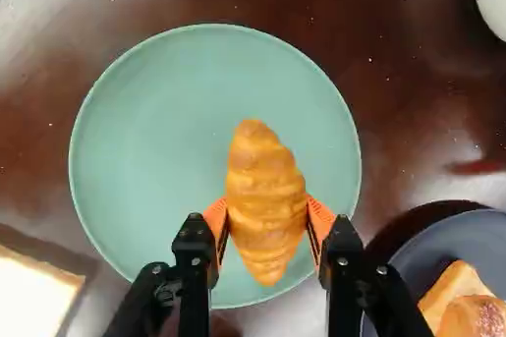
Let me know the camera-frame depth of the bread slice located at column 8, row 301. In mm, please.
approximately 201 millimeters

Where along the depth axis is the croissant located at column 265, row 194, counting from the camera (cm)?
approximately 15.2 centimeters

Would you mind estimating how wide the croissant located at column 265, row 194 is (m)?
approximately 0.055 meters

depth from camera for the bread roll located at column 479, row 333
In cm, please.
approximately 21.4 centimeters

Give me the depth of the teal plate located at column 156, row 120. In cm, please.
approximately 20.3 centimeters

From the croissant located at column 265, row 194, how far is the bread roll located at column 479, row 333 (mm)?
approximately 255 millimeters

